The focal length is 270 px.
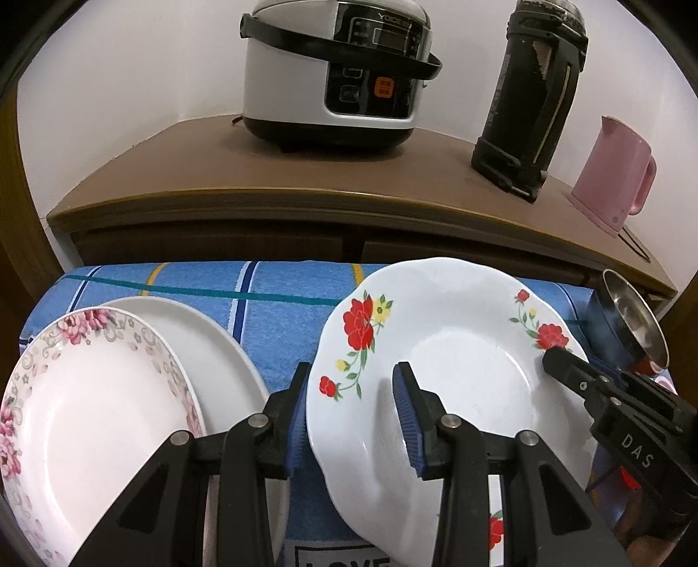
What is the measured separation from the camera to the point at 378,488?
0.304 feet

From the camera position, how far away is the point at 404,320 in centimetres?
15.1

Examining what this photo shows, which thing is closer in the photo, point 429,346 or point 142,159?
point 429,346

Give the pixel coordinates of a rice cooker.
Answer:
[336,73]

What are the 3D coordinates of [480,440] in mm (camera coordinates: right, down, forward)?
(39, 42, 66)

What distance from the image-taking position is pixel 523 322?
0.506 feet

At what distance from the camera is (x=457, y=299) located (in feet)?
0.53

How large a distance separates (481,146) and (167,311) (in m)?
0.40

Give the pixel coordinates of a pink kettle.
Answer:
(611, 174)

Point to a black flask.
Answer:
[528, 100]

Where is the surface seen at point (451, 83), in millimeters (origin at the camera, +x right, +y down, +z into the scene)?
(214, -461, 404)

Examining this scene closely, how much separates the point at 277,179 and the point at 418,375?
17.8 centimetres

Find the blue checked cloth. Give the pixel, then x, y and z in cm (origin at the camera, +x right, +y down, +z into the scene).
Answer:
(279, 314), at (-4.5, 0.9, 16.2)

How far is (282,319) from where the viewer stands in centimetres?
16.1

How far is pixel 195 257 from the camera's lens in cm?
22.0

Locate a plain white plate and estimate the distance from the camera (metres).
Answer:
(209, 349), 0.136 metres

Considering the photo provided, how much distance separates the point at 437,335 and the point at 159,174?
29.1 centimetres

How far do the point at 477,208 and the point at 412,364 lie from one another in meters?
0.16

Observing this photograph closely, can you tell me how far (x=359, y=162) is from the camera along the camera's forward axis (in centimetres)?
24.6

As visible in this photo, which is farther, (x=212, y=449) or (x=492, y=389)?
(x=492, y=389)

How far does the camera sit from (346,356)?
0.399 feet

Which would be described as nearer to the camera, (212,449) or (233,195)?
(212,449)
